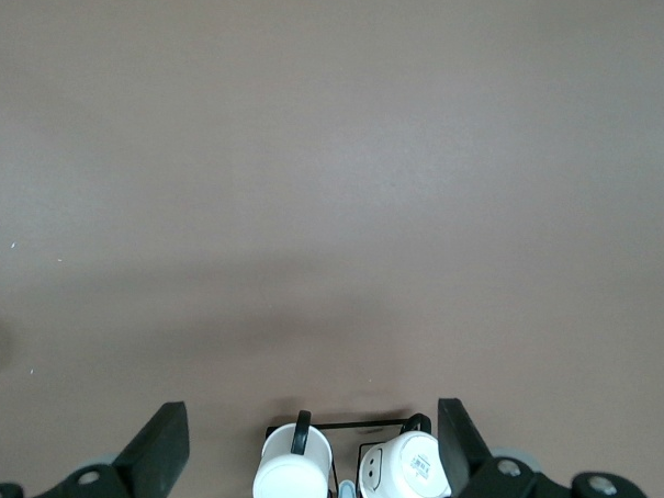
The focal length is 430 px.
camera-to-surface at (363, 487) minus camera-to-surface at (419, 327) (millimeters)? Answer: about -94 mm
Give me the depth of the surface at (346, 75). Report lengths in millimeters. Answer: about 590 mm
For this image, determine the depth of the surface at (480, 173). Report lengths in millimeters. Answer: about 602 mm
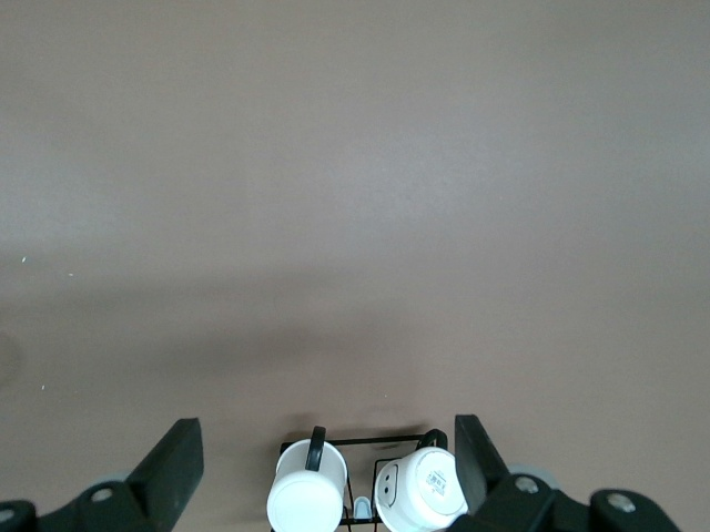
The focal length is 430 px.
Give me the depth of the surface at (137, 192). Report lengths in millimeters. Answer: about 596 mm
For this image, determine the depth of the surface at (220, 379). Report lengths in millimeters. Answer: about 629 mm
